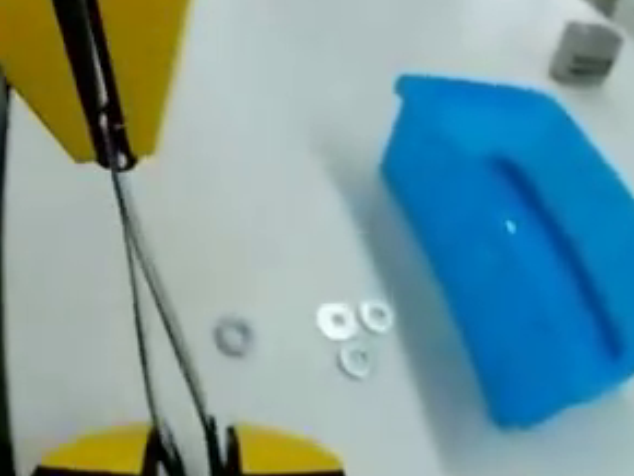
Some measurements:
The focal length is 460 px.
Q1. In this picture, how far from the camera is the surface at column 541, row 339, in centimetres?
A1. 14.9 cm

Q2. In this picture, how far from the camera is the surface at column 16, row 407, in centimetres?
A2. 12.5 cm

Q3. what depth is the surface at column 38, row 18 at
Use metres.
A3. 0.052 m

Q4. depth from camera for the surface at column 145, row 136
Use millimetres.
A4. 65 mm

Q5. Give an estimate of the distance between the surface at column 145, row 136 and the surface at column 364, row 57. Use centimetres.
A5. 30.9 cm

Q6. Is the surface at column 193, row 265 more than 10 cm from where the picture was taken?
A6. yes

